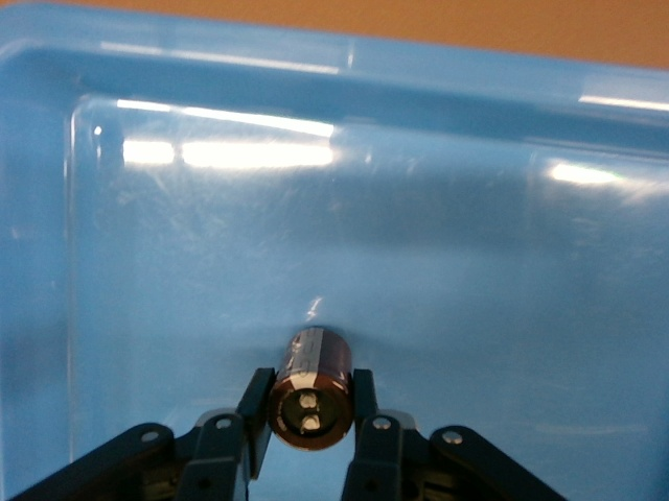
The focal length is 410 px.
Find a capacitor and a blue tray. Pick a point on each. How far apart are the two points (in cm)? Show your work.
Capacitor: at (309, 396), depth ≈ 14.0 cm
Blue tray: at (220, 188), depth ≈ 17.2 cm
Gap across the image ≈ 8.7 cm
Depth gap = 17.2 − 14.0 = 3.2 cm
Distance = √(gap across the image² + depth gap²) = √(8.7² + 3.2²) = 9.3 cm
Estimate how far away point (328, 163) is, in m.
0.17
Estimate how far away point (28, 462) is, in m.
0.18
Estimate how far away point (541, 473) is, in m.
0.19
